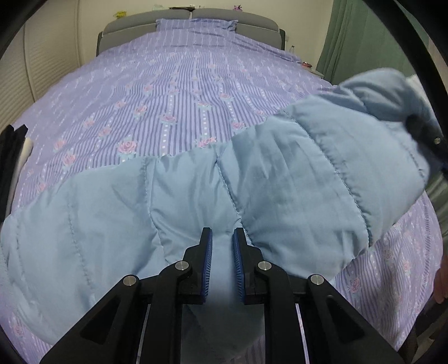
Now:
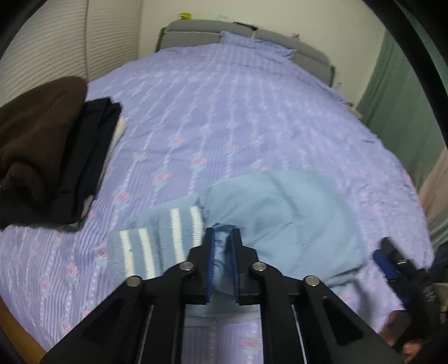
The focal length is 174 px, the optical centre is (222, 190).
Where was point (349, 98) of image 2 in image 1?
[306, 60]
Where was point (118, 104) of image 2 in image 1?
[22, 126]
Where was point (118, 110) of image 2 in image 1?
[20, 133]
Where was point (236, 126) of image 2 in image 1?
[126, 104]
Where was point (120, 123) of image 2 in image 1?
[26, 142]
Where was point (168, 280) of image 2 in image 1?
on the gripper
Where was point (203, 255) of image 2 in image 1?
on the gripper
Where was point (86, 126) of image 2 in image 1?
out of view
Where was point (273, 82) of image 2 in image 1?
[202, 51]
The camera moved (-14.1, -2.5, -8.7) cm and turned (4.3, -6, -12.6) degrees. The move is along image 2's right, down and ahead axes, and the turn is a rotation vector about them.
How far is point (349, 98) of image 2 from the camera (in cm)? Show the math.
In image 1: (306, 60)
Lens distortion: too large to triangulate
Depth ≈ 158.5 cm
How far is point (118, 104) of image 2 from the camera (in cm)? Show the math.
In image 1: (22, 126)
Lens distortion: too large to triangulate
Depth ≈ 28.1 cm
